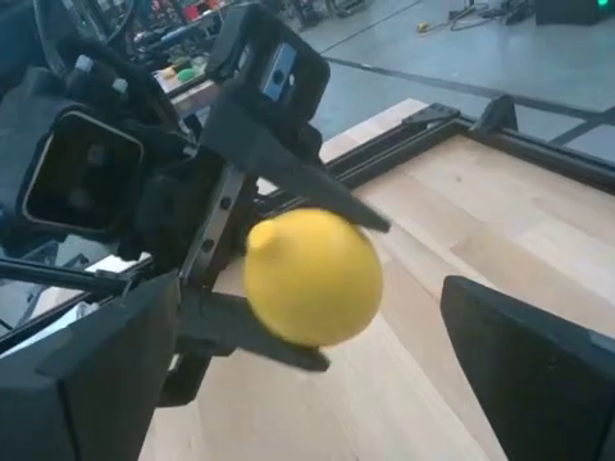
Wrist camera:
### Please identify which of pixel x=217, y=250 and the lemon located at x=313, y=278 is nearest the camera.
lemon located at x=313, y=278

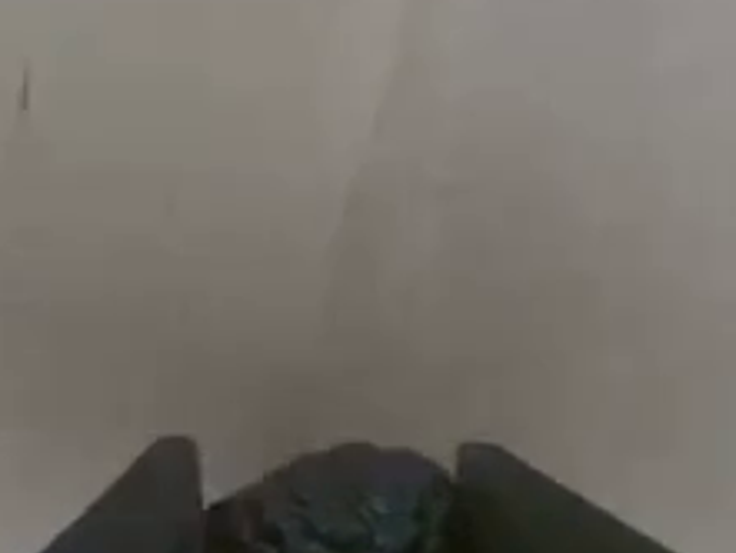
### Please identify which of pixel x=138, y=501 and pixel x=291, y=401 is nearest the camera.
pixel x=138, y=501

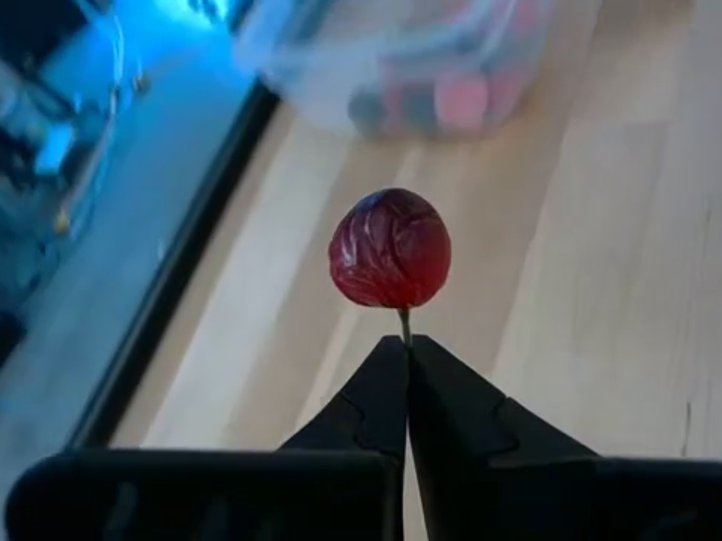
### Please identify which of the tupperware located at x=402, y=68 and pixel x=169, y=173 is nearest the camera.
tupperware located at x=402, y=68

